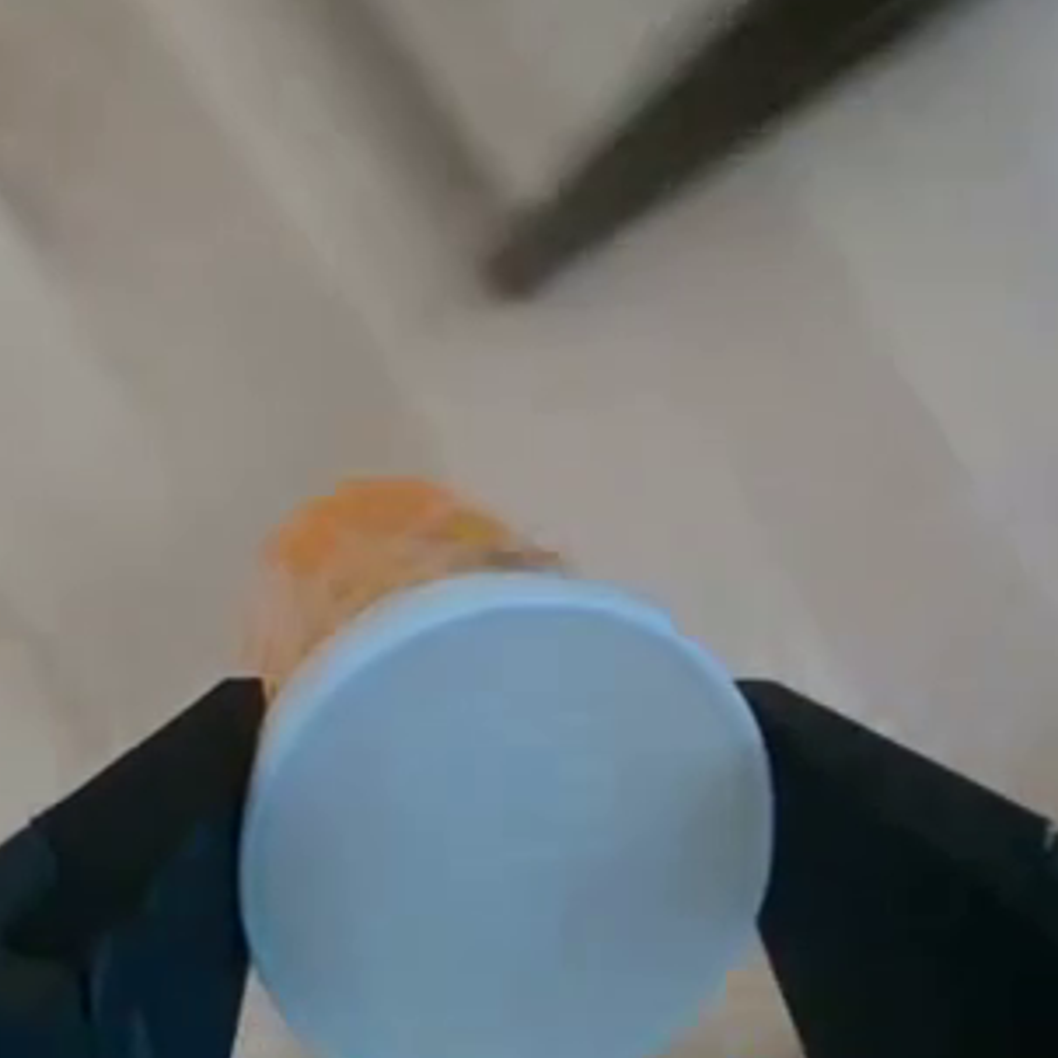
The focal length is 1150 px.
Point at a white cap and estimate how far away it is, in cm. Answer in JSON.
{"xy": [511, 783], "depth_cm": 8.6}
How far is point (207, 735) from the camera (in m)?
0.09
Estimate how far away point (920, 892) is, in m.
0.07
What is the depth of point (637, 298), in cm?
24.0
